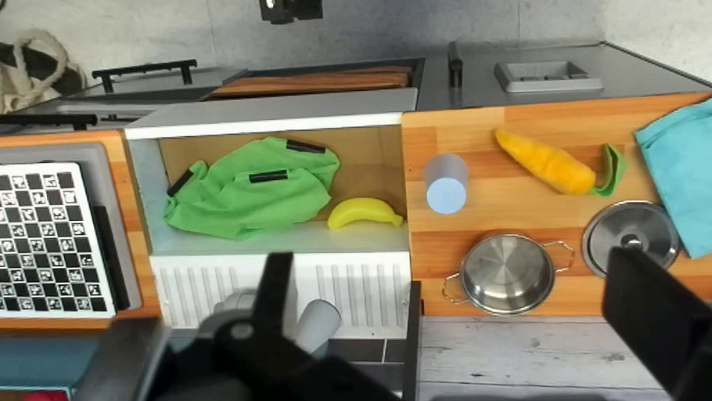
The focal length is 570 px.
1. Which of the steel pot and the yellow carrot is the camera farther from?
The steel pot
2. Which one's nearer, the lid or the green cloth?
The lid
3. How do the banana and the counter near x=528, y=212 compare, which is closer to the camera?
The counter
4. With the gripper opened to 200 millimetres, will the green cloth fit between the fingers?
Yes
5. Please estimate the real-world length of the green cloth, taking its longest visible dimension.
About 257 millimetres
